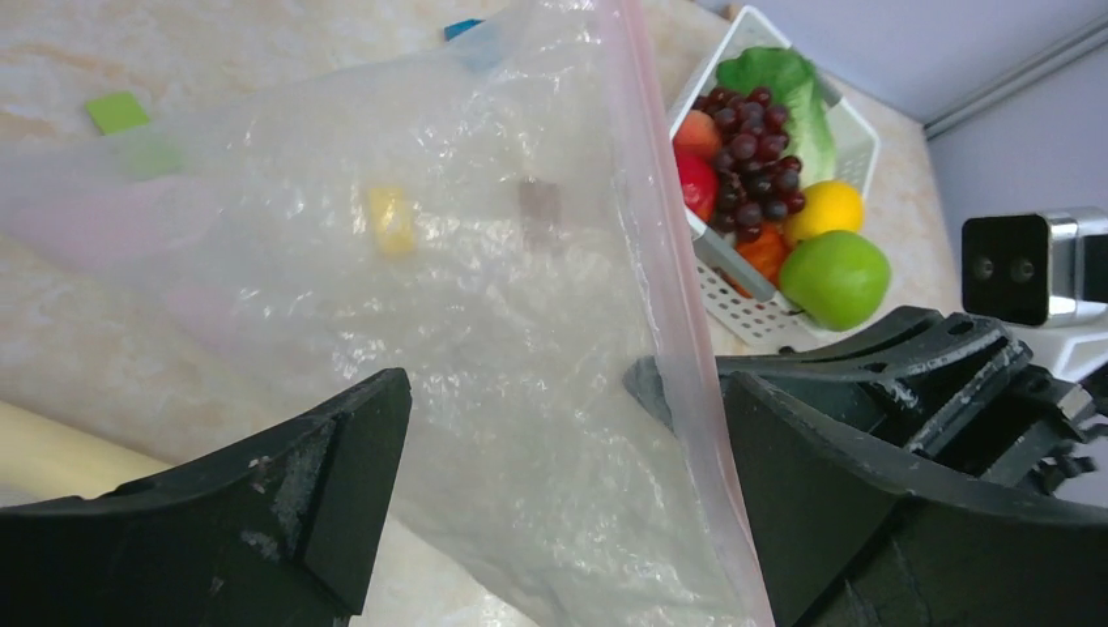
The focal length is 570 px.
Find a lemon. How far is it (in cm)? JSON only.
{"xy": [829, 209], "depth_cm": 47.5}
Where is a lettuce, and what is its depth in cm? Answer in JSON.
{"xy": [776, 79], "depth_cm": 52.9}
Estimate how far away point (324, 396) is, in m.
0.352
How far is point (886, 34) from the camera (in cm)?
74.1
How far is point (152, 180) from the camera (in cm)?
34.2
